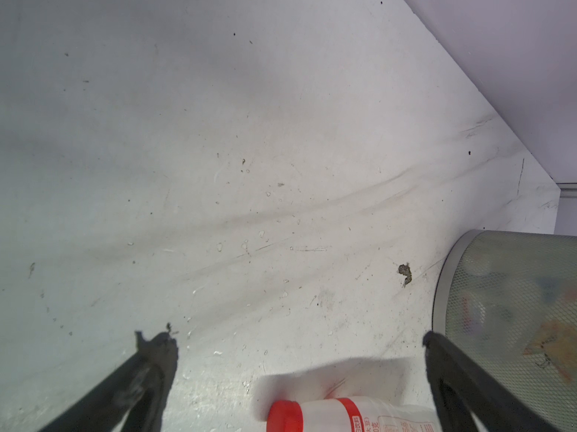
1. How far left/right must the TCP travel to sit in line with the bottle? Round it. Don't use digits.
Five centimetres right
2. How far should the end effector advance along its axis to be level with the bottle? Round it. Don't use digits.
Five centimetres
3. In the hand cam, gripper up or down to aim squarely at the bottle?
Down
